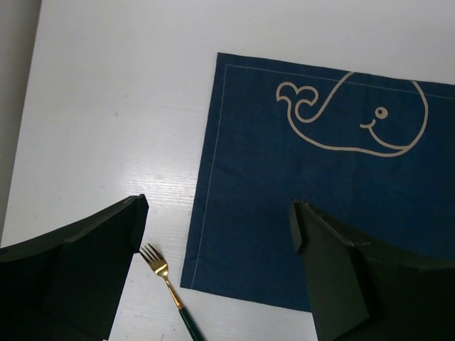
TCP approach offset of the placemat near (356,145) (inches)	8.6
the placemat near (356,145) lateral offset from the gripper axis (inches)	right 7.8
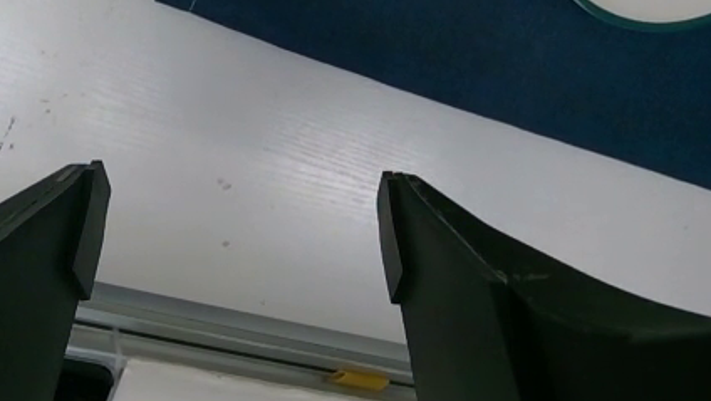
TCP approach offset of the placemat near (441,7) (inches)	7.1
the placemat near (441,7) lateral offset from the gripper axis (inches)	right 3.8
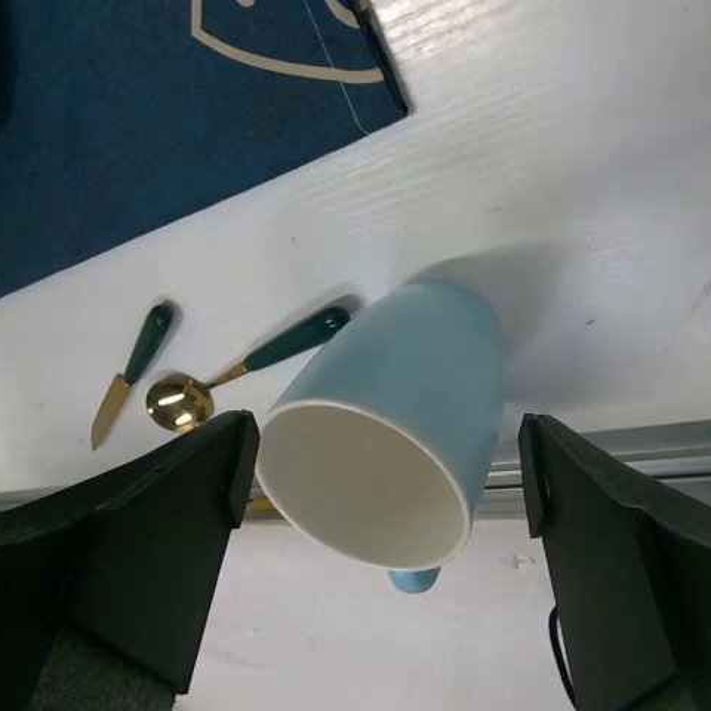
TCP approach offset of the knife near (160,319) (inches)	5.7
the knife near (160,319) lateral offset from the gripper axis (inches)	left 5.4
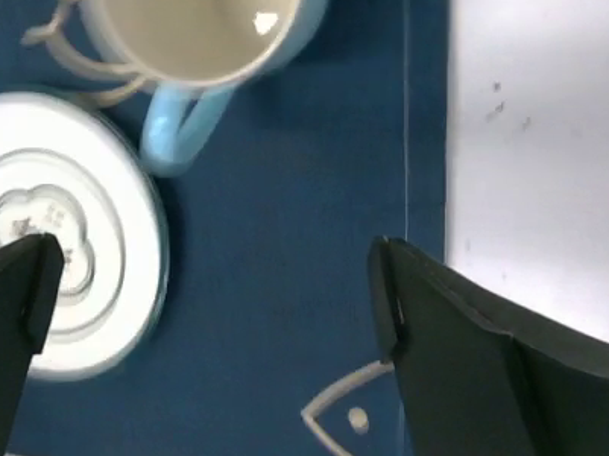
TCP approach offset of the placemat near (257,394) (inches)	1.7
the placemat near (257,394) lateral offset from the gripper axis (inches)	right 0.7
